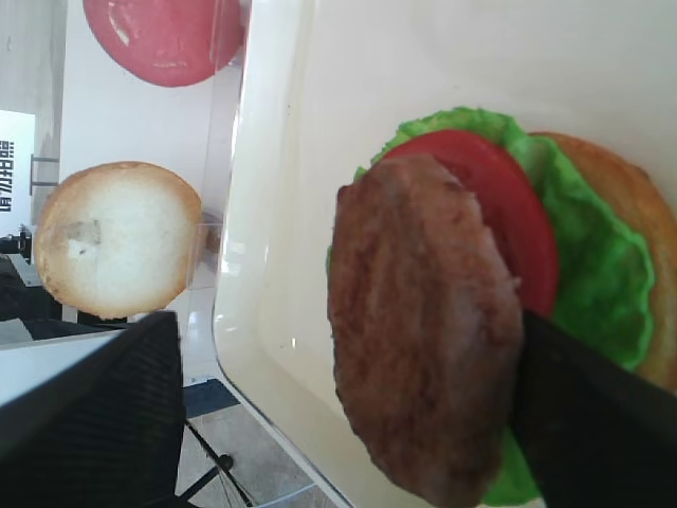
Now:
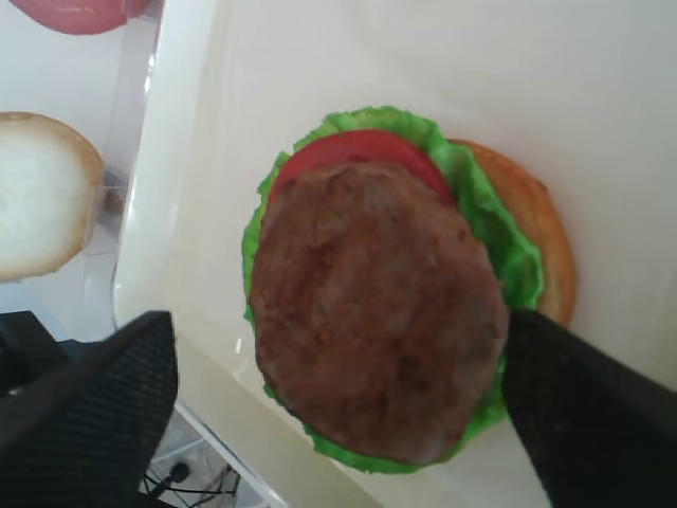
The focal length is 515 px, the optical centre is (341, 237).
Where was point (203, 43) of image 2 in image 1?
[283, 81]
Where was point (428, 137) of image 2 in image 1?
[505, 131]
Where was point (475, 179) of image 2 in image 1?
[560, 168]
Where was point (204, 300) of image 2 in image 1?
[296, 327]
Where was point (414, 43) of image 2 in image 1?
[485, 43]
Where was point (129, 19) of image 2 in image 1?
[217, 70]
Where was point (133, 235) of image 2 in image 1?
[229, 267]
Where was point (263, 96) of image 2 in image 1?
[340, 121]
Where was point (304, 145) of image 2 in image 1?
[379, 158]
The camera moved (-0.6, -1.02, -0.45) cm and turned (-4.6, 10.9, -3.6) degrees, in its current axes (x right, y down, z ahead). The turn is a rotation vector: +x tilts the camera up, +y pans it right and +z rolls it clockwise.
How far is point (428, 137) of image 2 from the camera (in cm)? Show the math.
In image 1: (505, 131)
Lens distortion: small
Corrected for the turn = (505, 131) rotated by (4.6, -10.9, 3.6) degrees = (411, 100)
Parallax in y = 100 - 137 = -37 px
Pixels from centre = 100 - 237 = -137 px
Depth = (focal length × move down - pixels from centre × move ahead) / parallax = (515 × (-1.02) - (-137) × (-0.45)) / (-37) = (-525.3 - 61.65) / (-37) = -586.95 / (-37) = 15.9 cm
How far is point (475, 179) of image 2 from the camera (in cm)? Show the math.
In image 1: (560, 168)
Lens distortion: small
Corrected for the turn = (560, 168) rotated by (4.6, -10.9, 3.6) degrees = (459, 141)
Parallax in y = 141 - 179 = -38 px
Pixels from centre = 141 - 237 = -96 px
Depth = (focal length × move down - pixels from centre × move ahead) / parallax = (515 × (-1.02) - (-96) × (-0.45)) / (-38) = (-525.3 - 43.2) / (-38) = -568.5 / (-38) = 15.0 cm
